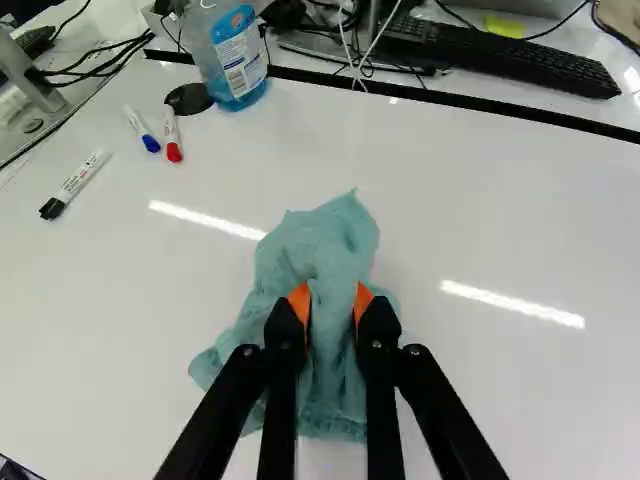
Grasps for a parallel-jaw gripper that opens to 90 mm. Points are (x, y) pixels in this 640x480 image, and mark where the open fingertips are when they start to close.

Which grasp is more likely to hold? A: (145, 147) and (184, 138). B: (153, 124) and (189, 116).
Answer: B

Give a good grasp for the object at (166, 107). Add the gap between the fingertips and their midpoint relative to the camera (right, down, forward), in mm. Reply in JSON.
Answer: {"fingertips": [[161, 137], [184, 131]], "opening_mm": 36, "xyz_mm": [-243, -179, 369]}

